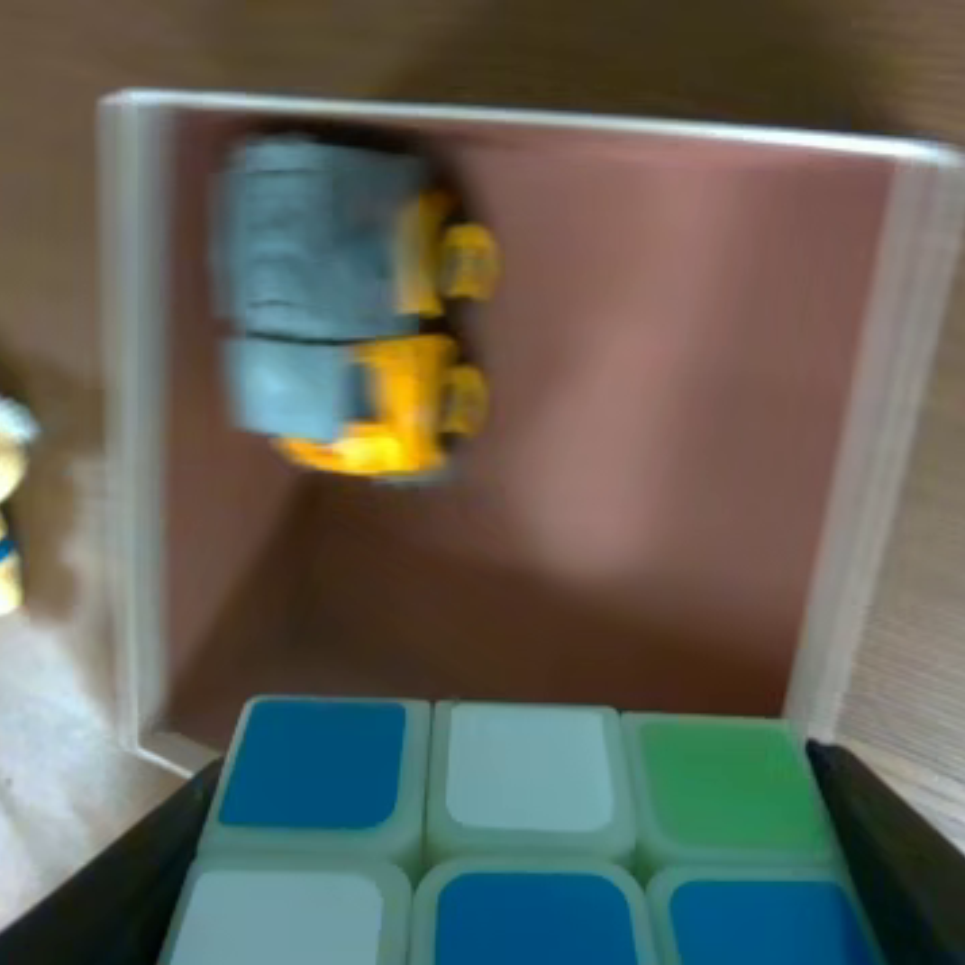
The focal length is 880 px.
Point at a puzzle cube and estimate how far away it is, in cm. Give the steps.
Pixel: (514, 914)
Edge pixels: (414, 914), (647, 914)
Apparent size = 647 - 414 = 233 px
Physical size ~ 1.8 cm
Depth = focal length * physical size / apparent size = 880 * 1.8 / 233 = 6.8 cm
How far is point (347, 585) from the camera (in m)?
0.338
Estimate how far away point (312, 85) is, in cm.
30.0
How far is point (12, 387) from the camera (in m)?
0.398
